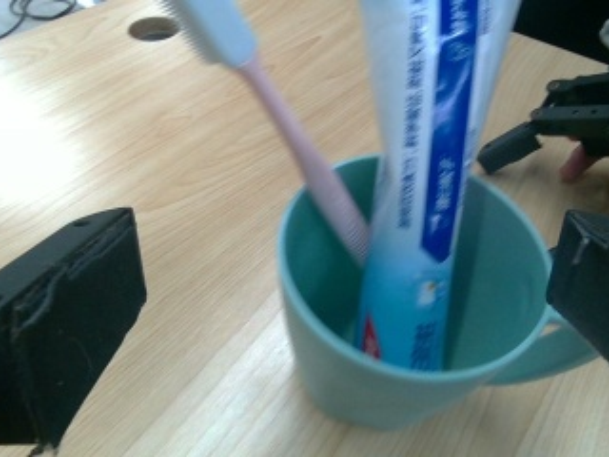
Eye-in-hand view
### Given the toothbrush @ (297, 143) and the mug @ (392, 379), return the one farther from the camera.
The toothbrush

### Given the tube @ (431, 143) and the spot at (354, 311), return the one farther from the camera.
The spot at (354, 311)

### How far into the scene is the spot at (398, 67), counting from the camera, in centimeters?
About 11.3 cm

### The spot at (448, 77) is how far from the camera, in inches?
About 4.3 in

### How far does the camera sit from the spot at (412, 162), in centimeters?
About 11.7 cm

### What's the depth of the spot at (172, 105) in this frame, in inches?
About 13.2 in

